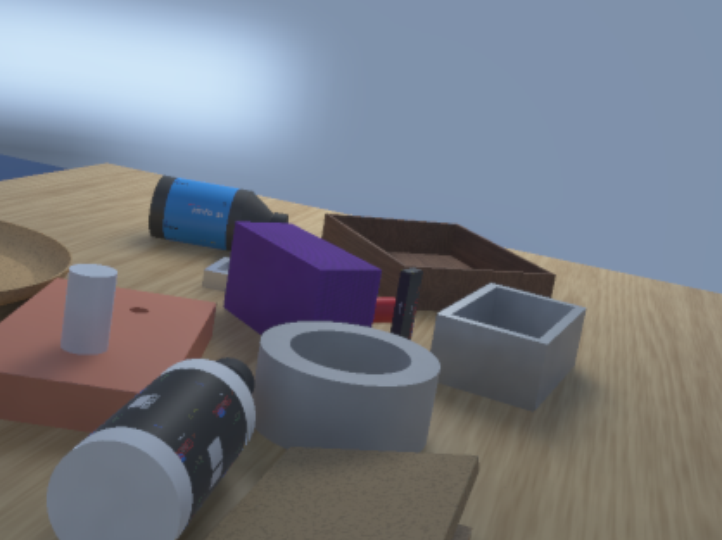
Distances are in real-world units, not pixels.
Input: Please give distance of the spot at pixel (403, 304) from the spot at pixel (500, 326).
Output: 12.1 centimetres
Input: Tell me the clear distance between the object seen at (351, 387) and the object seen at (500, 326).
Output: 6.6 centimetres
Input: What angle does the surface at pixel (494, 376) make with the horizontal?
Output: 90 degrees
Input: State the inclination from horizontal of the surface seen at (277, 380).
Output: 90 degrees
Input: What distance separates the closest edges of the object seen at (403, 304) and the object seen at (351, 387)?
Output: 8.6 centimetres
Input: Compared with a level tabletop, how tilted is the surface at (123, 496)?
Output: 90 degrees
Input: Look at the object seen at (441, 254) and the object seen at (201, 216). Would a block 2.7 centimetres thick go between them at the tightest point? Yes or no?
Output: yes
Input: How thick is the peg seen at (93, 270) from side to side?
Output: 2.8 centimetres
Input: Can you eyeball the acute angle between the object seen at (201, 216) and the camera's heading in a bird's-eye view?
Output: 86 degrees
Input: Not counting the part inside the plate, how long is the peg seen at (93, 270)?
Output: 4.8 centimetres
